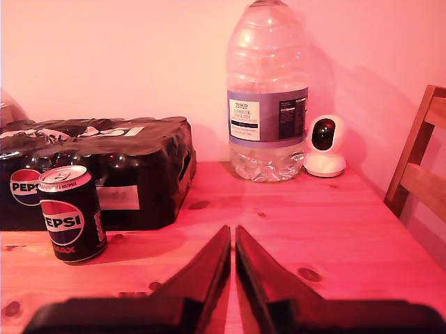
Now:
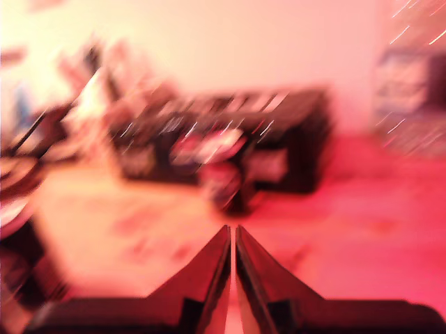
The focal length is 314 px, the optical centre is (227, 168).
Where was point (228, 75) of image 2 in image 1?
[82, 102]
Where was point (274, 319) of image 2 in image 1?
on the gripper
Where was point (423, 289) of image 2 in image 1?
hidden
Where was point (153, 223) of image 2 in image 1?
out of view
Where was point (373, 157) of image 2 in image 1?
[224, 187]
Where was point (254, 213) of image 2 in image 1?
[103, 253]
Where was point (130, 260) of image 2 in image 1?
out of view
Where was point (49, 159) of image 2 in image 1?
out of view
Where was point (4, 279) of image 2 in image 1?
out of view
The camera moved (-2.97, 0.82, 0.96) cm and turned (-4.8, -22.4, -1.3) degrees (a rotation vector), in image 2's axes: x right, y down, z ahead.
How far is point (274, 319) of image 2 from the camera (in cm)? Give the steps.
In image 1: it moves with the camera, so can't triangulate
Estimated depth ≈ 6.7 cm
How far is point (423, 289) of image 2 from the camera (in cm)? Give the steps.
In image 1: hidden, so can't triangulate
Estimated depth ≈ 29.4 cm
